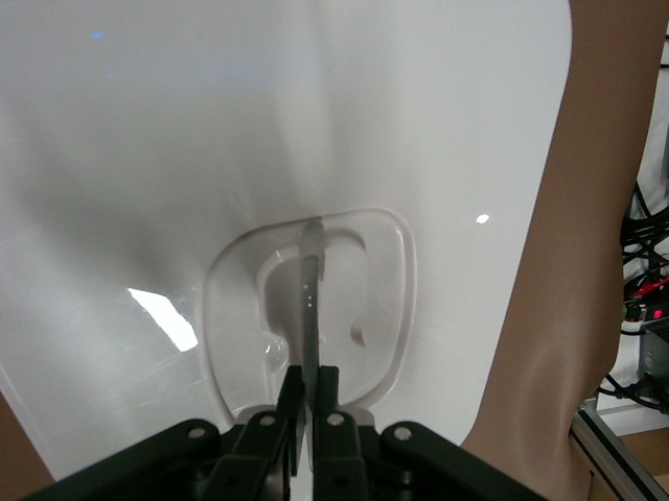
Report the depth value at the spot at x=647, y=463. Tell me briefly.

Approximately 58.3cm.

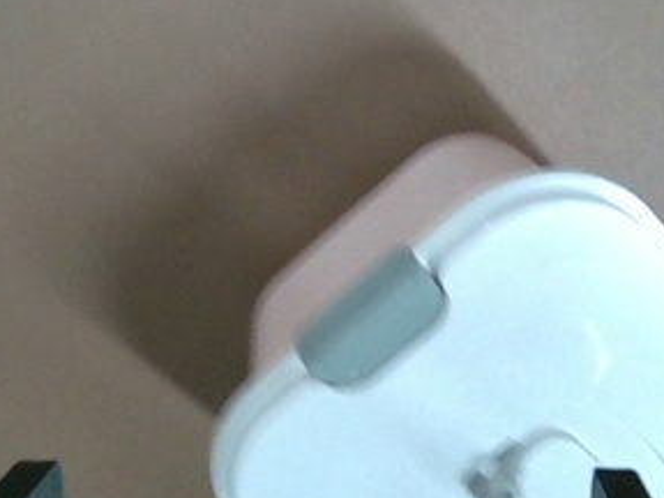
Report the depth value at the spot at x=386, y=453. Tell me briefly.

Approximately 41.9cm.

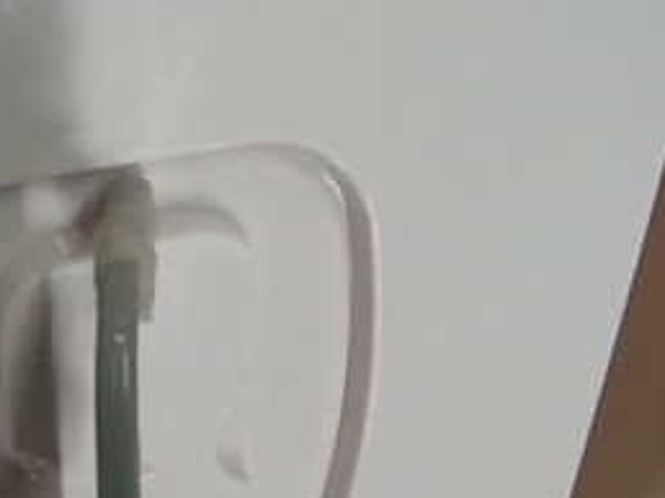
Report the depth value at the spot at x=106, y=220. Tell me briefly.

Approximately 17.3cm.

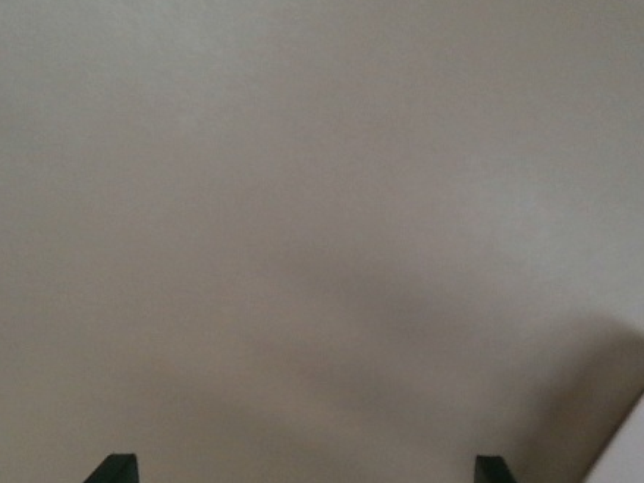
Report the depth value at the spot at x=492, y=190. Tell me briefly.

Approximately 52.3cm.

